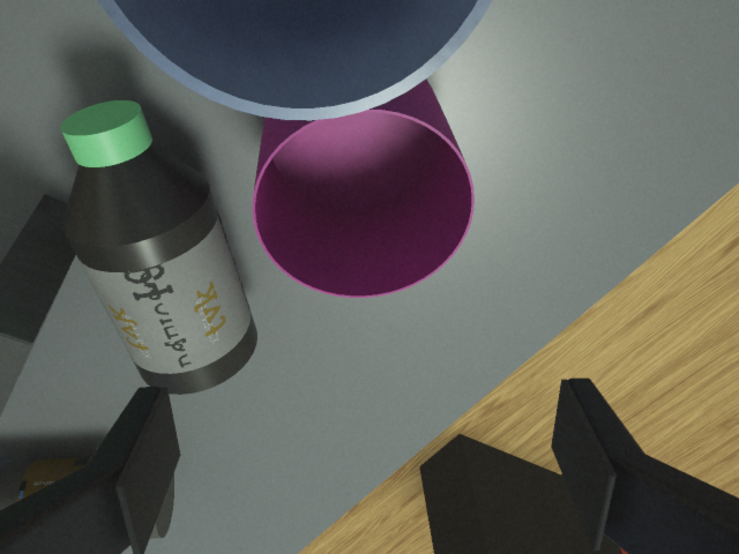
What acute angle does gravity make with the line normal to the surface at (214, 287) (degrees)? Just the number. 54
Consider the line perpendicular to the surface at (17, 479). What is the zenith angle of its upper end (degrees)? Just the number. 90
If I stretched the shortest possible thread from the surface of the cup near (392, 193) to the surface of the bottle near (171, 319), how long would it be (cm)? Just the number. 2.3
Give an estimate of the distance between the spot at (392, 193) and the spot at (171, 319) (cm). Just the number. 11.8
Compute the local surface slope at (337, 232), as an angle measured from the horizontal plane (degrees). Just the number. 89
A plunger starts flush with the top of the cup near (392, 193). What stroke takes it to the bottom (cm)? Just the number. 6.5
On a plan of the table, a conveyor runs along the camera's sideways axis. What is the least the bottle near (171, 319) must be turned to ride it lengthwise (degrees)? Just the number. 83
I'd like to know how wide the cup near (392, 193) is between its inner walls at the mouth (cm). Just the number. 8.0
